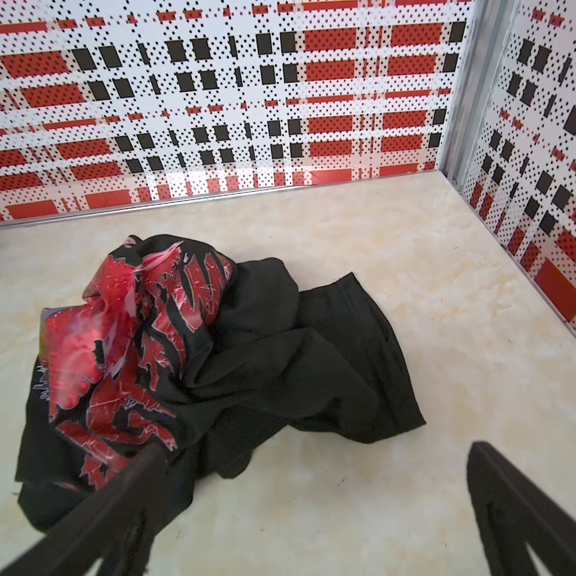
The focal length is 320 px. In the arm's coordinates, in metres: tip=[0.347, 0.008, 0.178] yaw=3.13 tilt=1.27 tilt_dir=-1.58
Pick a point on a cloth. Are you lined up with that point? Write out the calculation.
Cloth: at (253, 368)
Spot straight below the gripper: (325, 558)
Offset right in the image ≈ -0.046 m
Offset up in the image ≈ 0.086 m
Image right, in the arm's axes = (cos(yaw), sin(yaw)) = (cos(3.13), sin(3.13)) = (-1.000, 0.012)
Image up, in the arm's axes = (-sin(yaw), cos(yaw)) = (-0.012, -1.000)
Move = offset right * image right + offset up * image up = -0.046 * (-1.000, 0.012) + 0.086 * (-0.012, -1.000) = (0.045, -0.087) m
Goal = tip + move = (0.347, 0.008) + (0.045, -0.087) = (0.392, -0.079) m
Length of the move = sqrt(0.045^2 + (-0.087)^2) = 0.098 m
Lined up (within 0.02 m)? 0.098 >= 0.02, so no
